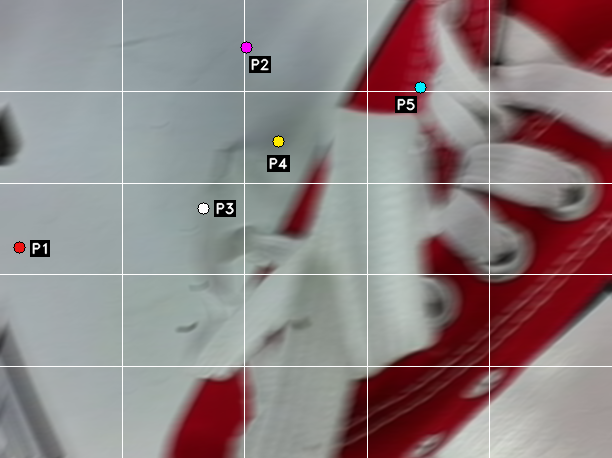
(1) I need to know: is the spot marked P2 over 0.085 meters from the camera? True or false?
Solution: true
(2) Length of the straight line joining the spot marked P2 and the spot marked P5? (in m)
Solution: 0.103 meters
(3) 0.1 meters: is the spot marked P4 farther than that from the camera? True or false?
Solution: true
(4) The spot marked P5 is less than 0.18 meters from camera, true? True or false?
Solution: true
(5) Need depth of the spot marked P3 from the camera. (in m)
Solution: 0.215 meters
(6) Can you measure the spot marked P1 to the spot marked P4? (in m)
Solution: 0.217 meters
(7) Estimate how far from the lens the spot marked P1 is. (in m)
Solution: 0.324 meters
